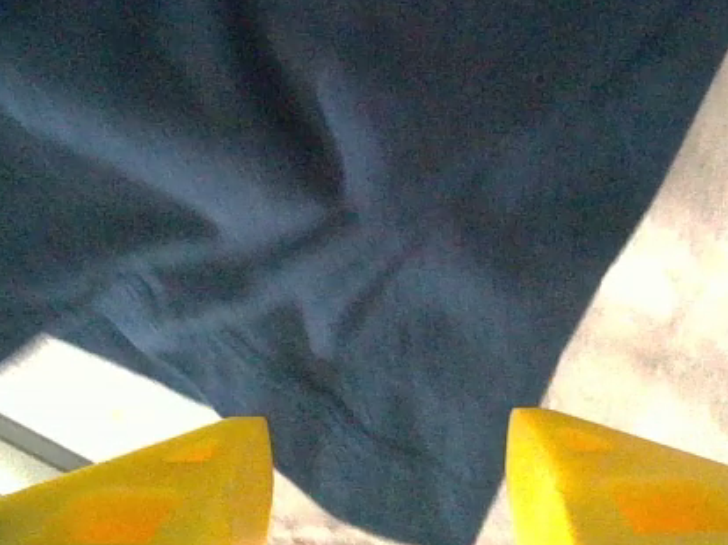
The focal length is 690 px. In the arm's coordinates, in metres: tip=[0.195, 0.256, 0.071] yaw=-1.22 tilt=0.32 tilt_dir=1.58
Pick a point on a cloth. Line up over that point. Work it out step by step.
Cloth: at (280, 83)
Going straight down, the gripper lands at: (458, 290)
Offset right in the picture ≈ -0.033 m
Offset up in the picture ≈ 0.040 m
Picture right, in the arm's axes = (cos(yaw), sin(yaw)) = (cos(-1.22), sin(-1.22)) = (0.344, -0.939)
Picture up, in the arm's axes = (-sin(yaw), cos(yaw)) = (0.939, 0.344)
Move = offset right * picture right + offset up * picture up = -0.033 * (0.344, -0.939) + 0.040 * (0.939, 0.344) = (0.026, 0.045) m
Goal = tip + move = (0.195, 0.256) + (0.026, 0.045) = (0.221, 0.301) m
Distance to move = sqrt(0.026^2 + 0.045^2) = 0.052 m
Already lined up (within 0.02 m)? 0.052 >= 0.02, so no
